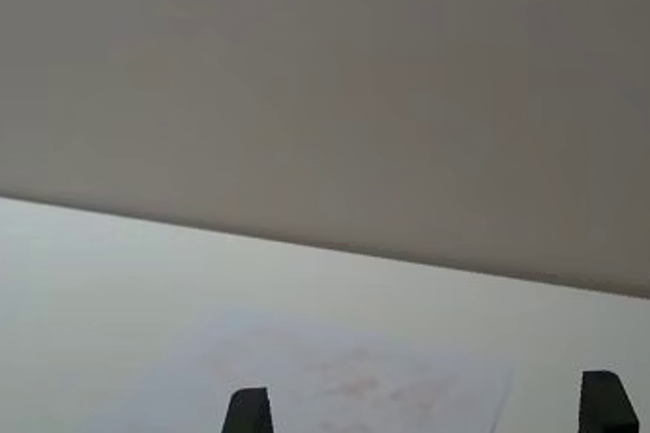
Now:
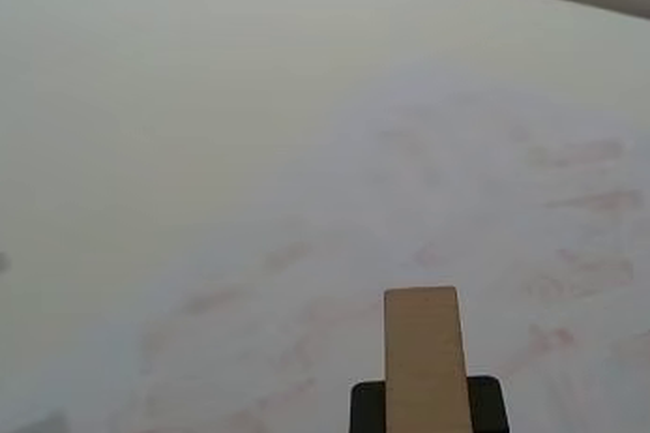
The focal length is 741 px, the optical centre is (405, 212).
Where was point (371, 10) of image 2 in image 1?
[191, 270]
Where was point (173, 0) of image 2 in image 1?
[34, 274]
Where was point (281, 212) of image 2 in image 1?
[124, 421]
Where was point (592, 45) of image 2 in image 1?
[350, 283]
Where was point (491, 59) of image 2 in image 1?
[278, 299]
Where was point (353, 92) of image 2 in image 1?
[177, 332]
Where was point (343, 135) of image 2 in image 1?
[170, 363]
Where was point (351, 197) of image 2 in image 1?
[175, 405]
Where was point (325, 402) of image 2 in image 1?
out of view
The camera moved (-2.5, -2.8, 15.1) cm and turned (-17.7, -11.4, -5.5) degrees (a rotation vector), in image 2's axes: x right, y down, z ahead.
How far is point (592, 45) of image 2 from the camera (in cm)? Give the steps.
Match in image 1: (350, 283)
Lens distortion: small
With the camera's turn undone = (350, 283) rotated by (17.7, 11.4, 5.5) degrees = (504, 52)
Parallax in x = 504 - 592 = -88 px
Pixels from centre = 504 - 405 = 99 px
Depth = (focal length · move right - pixels from centre · move ahead) / parallax = (741 · (-2.5) - 99 · 15.1) / (-88) = (-1852.5 - 1494.9) / (-88) = -3347.4 / (-88) = 38.0 cm
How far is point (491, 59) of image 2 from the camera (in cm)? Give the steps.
Match in image 1: (278, 299)
Lens distortion: small
With the camera's turn undone = (278, 299) rotated by (17.7, 11.4, 5.5) degrees = (430, 62)
Parallax in x = 430 - 491 = -61 px
Pixels from centre = 430 - 405 = 25 px
Depth = (focal length · move right - pixels from centre · move ahead) / parallax = (741 · (-2.5) - 25 · 15.1) / (-61) = (-1852.5 - 377.5) / (-61) = -2230 / (-61) = 36.6 cm
